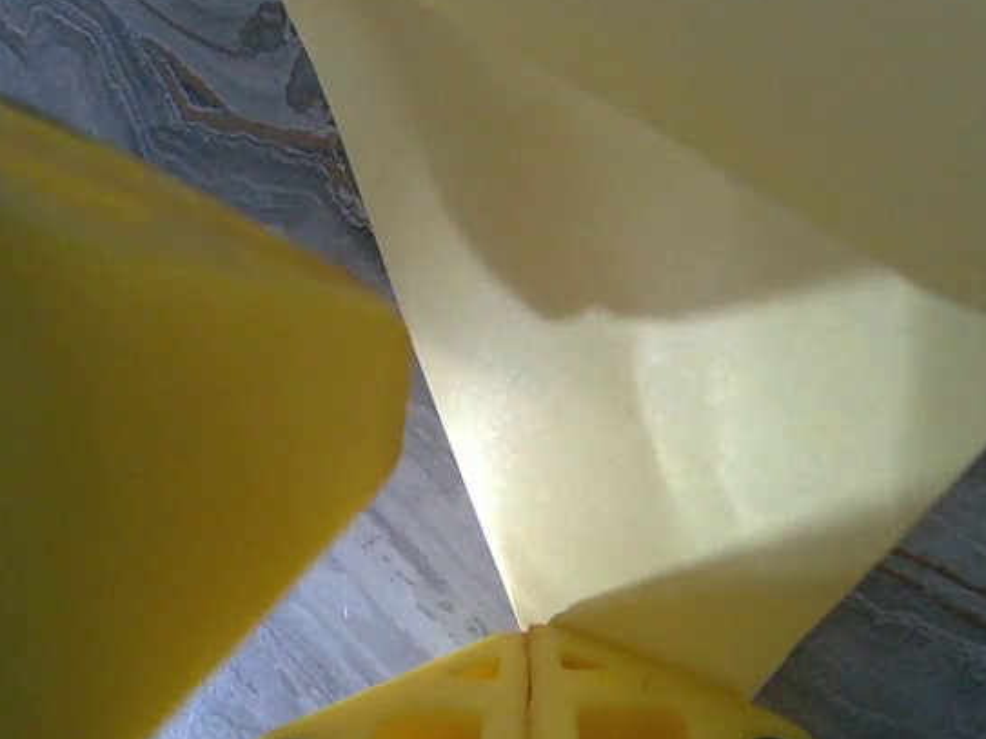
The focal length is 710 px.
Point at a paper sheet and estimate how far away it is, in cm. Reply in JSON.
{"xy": [700, 400], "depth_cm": 7.7}
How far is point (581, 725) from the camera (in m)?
0.07
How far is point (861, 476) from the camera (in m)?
0.07
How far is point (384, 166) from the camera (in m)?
0.09
